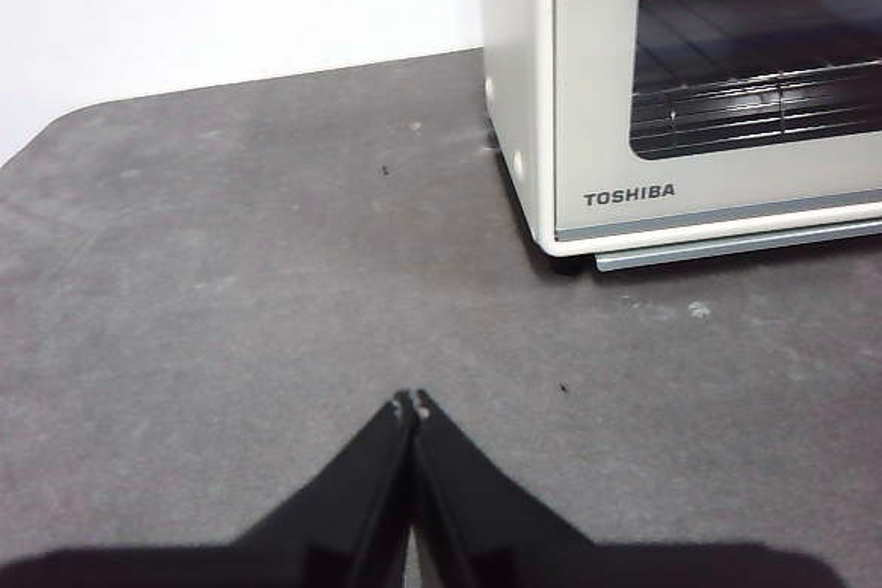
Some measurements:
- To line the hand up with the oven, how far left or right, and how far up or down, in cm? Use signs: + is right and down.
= 11.3, -1.3
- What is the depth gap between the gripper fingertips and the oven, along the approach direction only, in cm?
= 20.0
